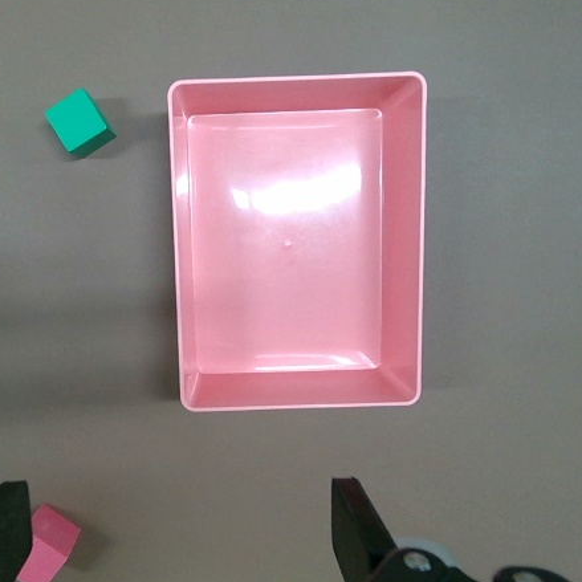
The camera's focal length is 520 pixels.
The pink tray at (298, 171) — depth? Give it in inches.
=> I'd say 22.7 inches.
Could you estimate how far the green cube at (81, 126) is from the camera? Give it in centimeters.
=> Its depth is about 53.0 centimeters.
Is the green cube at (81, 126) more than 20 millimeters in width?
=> Yes
